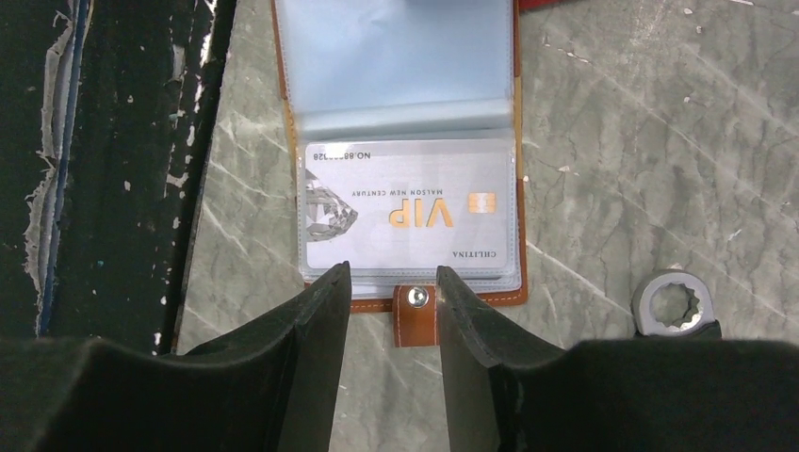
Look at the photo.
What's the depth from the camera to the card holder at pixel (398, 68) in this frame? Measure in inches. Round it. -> 7 in
